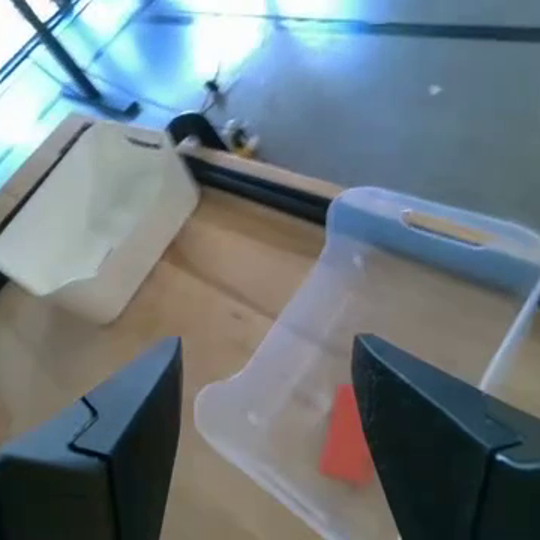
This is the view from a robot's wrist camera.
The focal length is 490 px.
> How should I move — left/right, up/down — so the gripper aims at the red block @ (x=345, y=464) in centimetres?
right: 6.9, down: 17.7
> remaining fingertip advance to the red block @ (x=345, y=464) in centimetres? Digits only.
16.1
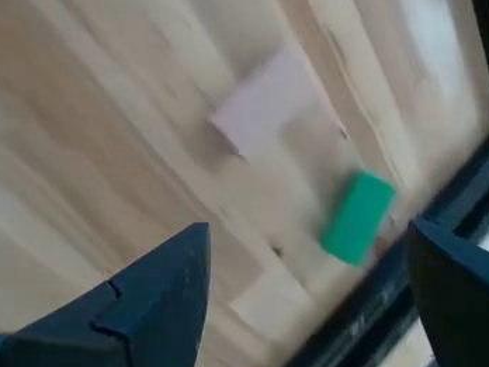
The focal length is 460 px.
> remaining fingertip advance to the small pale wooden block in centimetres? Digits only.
17.5
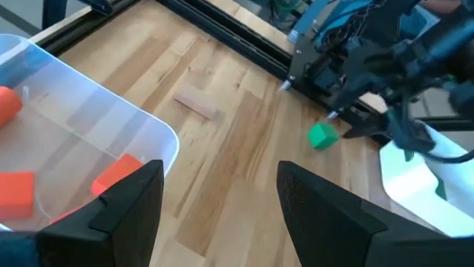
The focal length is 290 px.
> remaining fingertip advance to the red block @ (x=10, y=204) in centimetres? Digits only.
9.8
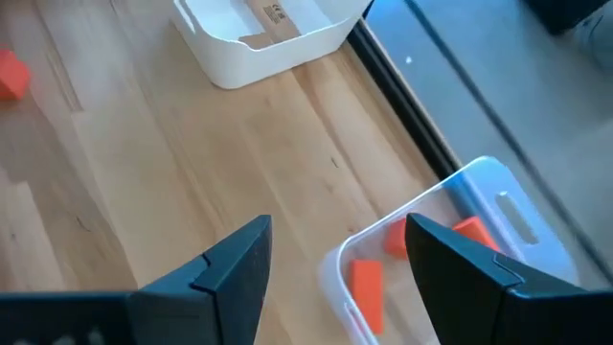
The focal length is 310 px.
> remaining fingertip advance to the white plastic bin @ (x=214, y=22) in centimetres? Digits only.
30.9
